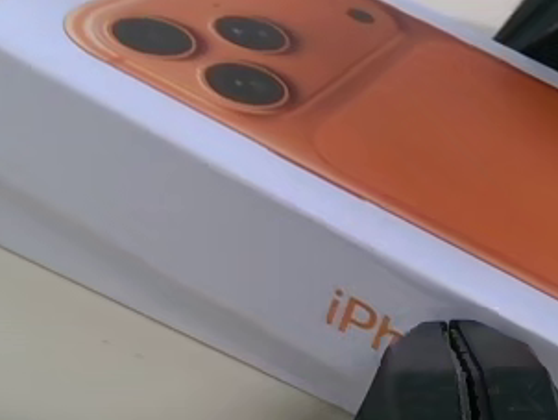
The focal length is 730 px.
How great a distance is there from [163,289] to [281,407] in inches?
1.10

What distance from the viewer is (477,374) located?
0.075 metres

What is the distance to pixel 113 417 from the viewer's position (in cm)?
11.5

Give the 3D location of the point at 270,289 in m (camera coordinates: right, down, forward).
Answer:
(-0.001, 0.012, 0.111)

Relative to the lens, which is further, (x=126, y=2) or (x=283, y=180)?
(x=126, y=2)

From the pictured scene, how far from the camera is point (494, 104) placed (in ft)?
0.478

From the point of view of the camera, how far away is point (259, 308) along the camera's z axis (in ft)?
0.375

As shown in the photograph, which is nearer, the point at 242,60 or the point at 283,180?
the point at 283,180

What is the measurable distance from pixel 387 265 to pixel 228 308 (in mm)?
32

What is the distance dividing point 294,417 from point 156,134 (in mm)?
50

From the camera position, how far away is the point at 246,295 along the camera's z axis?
0.114m

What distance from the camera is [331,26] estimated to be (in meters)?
0.156

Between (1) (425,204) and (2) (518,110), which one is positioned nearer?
(1) (425,204)

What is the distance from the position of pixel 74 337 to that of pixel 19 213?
0.025 meters

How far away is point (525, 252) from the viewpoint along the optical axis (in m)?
0.103

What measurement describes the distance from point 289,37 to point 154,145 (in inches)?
1.91

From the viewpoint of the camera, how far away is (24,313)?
132mm

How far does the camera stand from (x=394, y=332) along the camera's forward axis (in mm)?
103

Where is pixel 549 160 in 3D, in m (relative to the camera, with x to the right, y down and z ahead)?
(0.051, -0.010, 0.132)

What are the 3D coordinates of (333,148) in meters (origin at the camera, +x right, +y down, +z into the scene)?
(0.009, -0.009, 0.115)
